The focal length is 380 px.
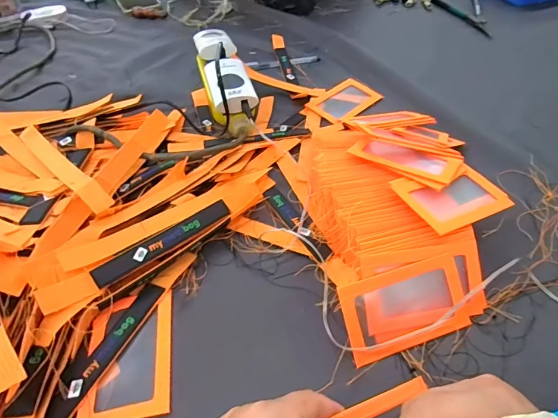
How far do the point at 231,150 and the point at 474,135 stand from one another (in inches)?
12.32

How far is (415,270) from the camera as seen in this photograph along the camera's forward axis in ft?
1.007

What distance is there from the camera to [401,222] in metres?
0.320

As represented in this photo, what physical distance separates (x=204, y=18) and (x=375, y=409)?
75.6 cm

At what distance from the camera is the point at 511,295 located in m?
0.326

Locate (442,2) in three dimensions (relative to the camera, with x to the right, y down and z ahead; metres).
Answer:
(0.339, -0.430, 0.769)

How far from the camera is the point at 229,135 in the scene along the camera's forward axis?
50.2 cm

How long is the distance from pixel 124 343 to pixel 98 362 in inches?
0.88

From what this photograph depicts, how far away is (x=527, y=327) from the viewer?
1.014ft

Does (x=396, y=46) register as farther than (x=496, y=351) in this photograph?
Yes

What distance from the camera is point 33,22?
0.727 m

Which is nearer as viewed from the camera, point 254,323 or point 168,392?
point 168,392

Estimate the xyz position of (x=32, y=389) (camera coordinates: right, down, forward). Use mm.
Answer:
(-169, 124, 274)

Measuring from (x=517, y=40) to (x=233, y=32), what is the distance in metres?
0.516

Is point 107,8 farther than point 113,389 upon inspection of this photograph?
Yes

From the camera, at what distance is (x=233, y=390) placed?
296 mm

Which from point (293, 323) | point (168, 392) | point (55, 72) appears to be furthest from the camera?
point (55, 72)

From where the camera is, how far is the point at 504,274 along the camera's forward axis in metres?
0.341

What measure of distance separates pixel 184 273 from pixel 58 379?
0.122 metres

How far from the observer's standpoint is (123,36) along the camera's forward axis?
71.9cm

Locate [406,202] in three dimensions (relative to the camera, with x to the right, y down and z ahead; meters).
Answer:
(0.112, -0.006, 0.325)

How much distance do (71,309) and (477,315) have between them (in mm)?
333

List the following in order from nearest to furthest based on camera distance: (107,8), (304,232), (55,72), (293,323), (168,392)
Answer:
(168,392) → (293,323) → (304,232) → (55,72) → (107,8)
